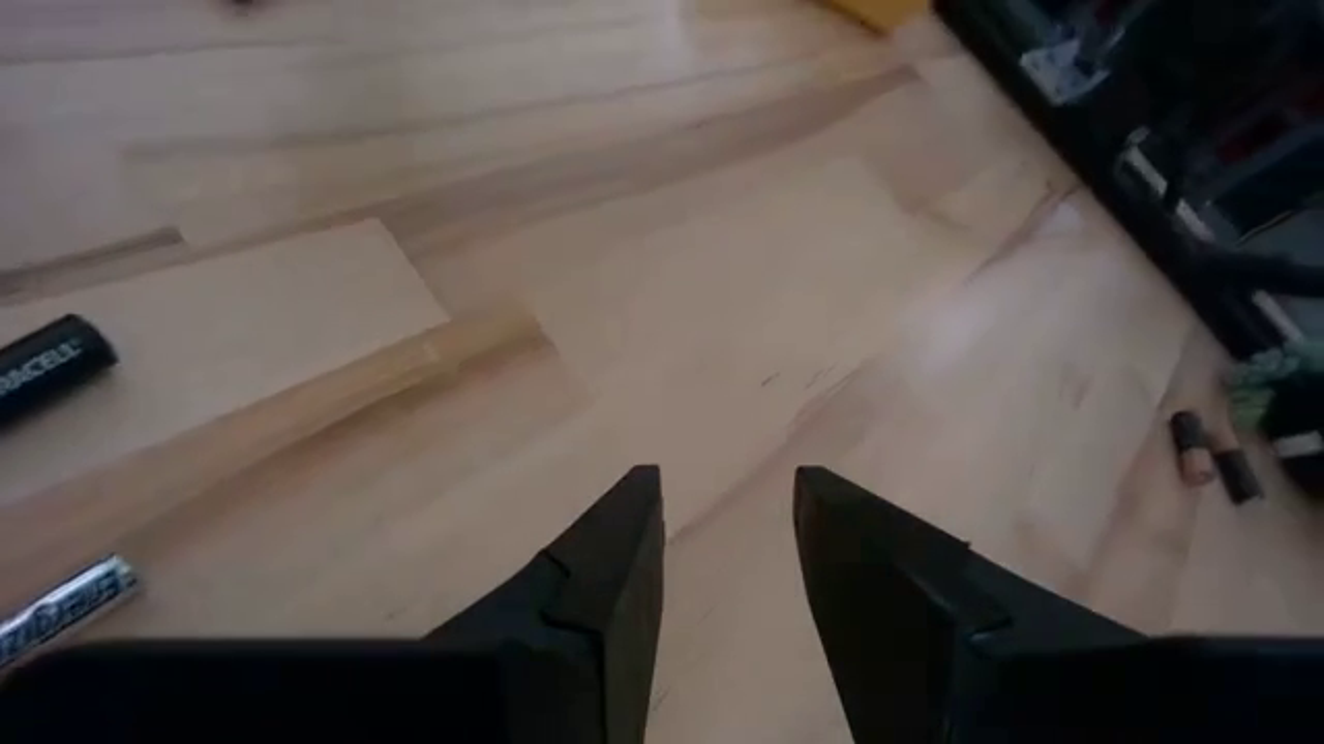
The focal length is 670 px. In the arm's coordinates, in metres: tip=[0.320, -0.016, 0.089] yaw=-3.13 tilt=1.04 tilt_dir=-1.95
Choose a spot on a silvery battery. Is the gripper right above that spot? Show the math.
Silvery battery: pixel (104, 585)
Going straight down, the gripper lands at: (519, 611)
Offset right in the image ≈ -0.086 m
Offset up in the image ≈ -0.007 m (as if seen from straight overhead; perspective puts the point's pixel above the landing spot)
Image right, in the arm's axes = (cos(yaw), sin(yaw)) = (cos(-3.13), sin(-3.13)) = (-1.000, -0.012)
Image up, in the arm's axes = (-sin(yaw), cos(yaw)) = (0.012, -1.000)
Move = offset right × image right + offset up × image up = -0.086 × (-1.000, -0.012) + (-0.007) × (0.012, -1.000) = (0.086, 0.008) m
Target = tip + move = (0.320, -0.016) + (0.086, 0.008) = (0.406, -0.008) m
Distance to move = √(0.086² + 0.008²) = 0.086 m
Lined up (within 0.02 m)? 0.086 ≥ 0.02, so no
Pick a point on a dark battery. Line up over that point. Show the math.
Dark battery: pixel (63, 354)
Going straight down, the gripper lands at: (519, 611)
Offset right in the image ≈ -0.110 m
Offset up in the image ≈ 0.038 m
Image right, in the arm's axes = (cos(yaw), sin(yaw)) = (cos(-3.13), sin(-3.13)) = (-1.000, -0.012)
Image up, in the arm's axes = (-sin(yaw), cos(yaw)) = (0.012, -1.000)
Move = offset right × image right + offset up × image up = -0.110 × (-1.000, -0.012) + 0.038 × (0.012, -1.000) = (0.110, -0.037) m
Target = tip + move = (0.320, -0.016) + (0.110, -0.037) = (0.430, -0.053) m
Distance to move = √(0.110² + (-0.037)²) = 0.116 m
Lined up already (within 0.02 m)? 0.116 ≥ 0.02, so no
